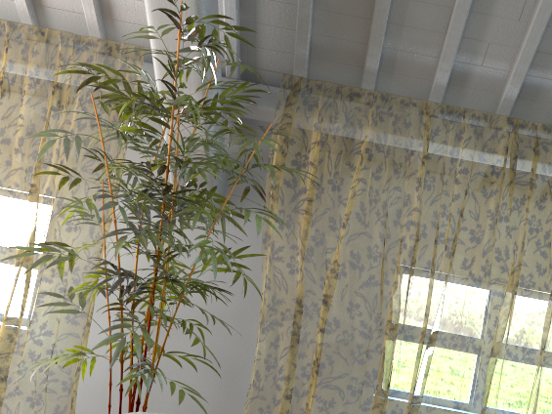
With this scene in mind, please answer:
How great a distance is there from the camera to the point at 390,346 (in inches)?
822

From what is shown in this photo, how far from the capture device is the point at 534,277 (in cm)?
1053

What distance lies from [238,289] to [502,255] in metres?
5.54

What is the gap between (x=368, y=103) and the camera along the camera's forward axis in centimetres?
1159

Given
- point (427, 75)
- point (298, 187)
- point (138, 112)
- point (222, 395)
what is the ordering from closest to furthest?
point (138, 112), point (427, 75), point (222, 395), point (298, 187)

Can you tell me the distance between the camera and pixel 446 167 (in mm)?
11289

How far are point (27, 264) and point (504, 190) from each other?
11.0 meters

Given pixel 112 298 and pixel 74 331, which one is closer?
pixel 112 298

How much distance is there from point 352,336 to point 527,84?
636 cm

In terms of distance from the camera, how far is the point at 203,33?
423cm

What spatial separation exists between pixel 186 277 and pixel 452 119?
25.0ft

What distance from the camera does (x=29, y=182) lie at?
13075 millimetres

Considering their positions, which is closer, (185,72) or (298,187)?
(185,72)

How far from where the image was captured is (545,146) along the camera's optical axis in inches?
414

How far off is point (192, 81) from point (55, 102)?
27.4 ft

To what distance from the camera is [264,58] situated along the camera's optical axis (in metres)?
5.44

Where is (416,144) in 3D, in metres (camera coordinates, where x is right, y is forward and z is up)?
(1.83, 11.20, 0.81)

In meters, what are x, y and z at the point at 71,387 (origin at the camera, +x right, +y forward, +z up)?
(-2.42, 10.50, -2.15)

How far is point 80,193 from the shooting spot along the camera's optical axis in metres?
12.8

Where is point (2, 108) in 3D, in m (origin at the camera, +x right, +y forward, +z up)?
(-4.05, 13.40, 1.45)

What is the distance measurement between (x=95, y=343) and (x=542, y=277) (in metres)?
6.15

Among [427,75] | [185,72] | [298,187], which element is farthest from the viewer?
[298,187]
